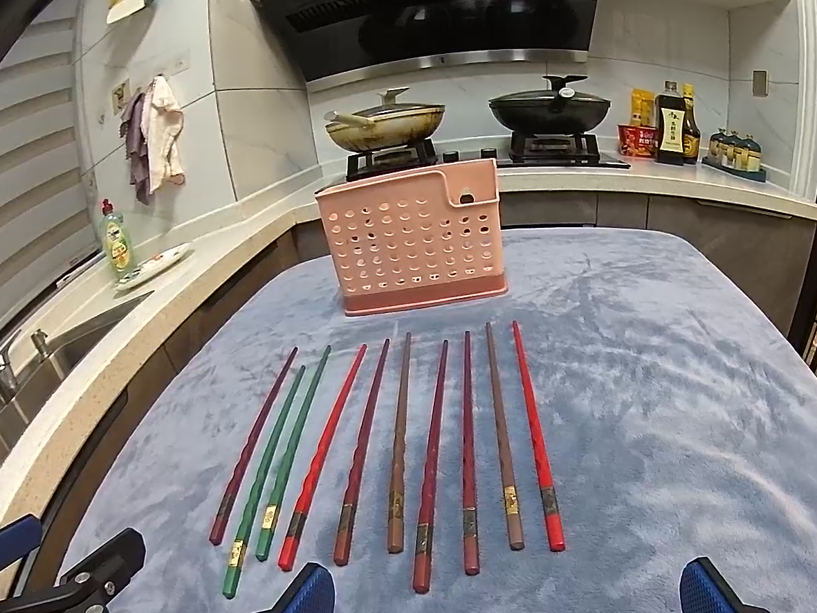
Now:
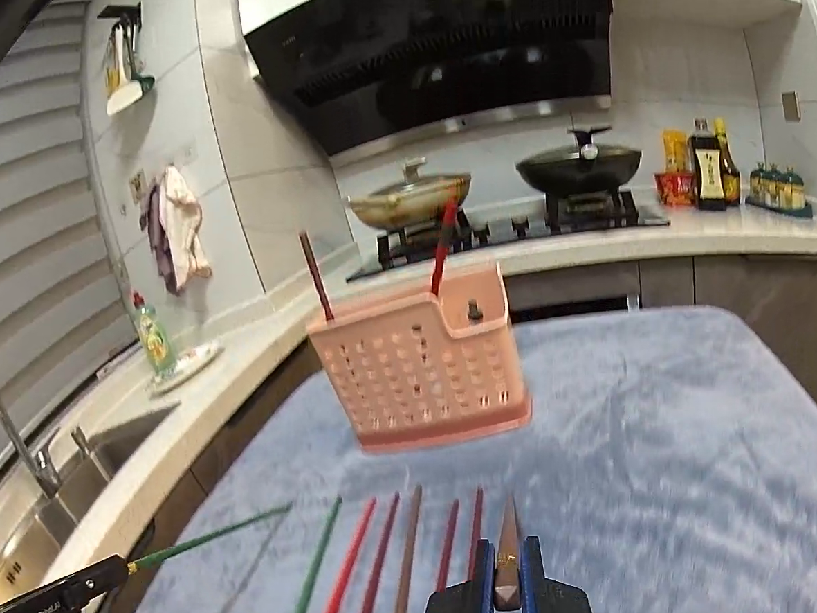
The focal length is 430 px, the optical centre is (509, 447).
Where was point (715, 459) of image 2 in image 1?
[671, 324]
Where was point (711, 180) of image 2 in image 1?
[672, 136]
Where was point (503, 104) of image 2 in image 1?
[481, 48]
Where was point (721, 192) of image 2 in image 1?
[681, 148]
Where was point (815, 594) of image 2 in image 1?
[765, 416]
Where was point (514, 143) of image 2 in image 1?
[487, 83]
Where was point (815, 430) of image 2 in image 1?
[755, 318]
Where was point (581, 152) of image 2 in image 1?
[557, 93]
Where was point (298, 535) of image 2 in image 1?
[287, 379]
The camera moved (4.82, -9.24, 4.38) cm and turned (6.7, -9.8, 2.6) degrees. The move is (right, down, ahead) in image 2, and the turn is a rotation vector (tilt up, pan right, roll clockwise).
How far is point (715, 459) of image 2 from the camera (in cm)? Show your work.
Match in image 1: (671, 324)
Lens distortion: too large to triangulate
Depth by eye: about 31.4 cm
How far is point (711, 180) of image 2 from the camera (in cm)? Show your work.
Match in image 1: (672, 136)
Lens distortion: too large to triangulate
Depth by eye: about 87.5 cm
